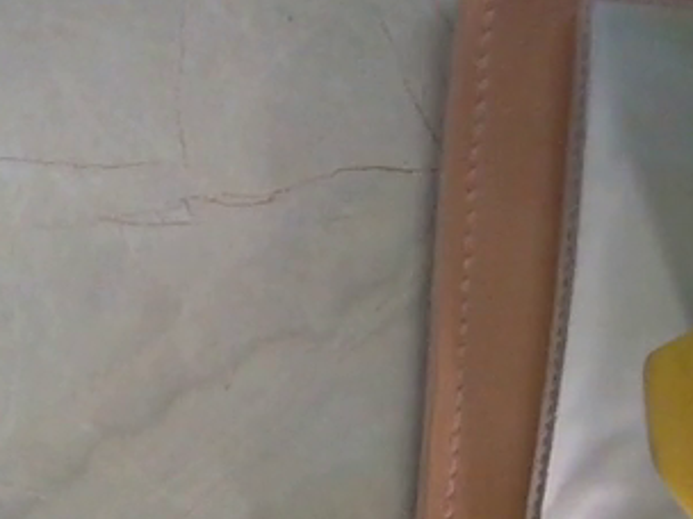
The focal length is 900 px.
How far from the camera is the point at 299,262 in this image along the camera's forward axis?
0.124 metres

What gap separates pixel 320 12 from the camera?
12.8cm

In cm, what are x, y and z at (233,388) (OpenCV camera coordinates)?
(-1.5, 1.7, 12.0)

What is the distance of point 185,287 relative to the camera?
0.119 m

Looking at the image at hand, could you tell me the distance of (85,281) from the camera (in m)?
0.116

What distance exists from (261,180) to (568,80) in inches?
1.83

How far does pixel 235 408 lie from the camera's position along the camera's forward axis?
12.0cm

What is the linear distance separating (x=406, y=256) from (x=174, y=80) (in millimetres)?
40

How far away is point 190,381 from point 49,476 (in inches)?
0.90

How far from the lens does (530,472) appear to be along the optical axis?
130mm

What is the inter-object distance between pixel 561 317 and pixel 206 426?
0.053 m

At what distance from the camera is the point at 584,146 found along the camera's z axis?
136mm

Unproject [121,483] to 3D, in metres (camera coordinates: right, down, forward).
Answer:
(-0.030, 0.030, 0.115)

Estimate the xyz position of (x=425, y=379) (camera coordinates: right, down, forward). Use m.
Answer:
(0.011, 0.017, 0.127)

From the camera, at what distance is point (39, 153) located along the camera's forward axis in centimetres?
11.6

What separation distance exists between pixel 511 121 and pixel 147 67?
0.167 ft

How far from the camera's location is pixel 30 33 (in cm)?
11.7

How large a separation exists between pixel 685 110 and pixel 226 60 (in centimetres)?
6.7
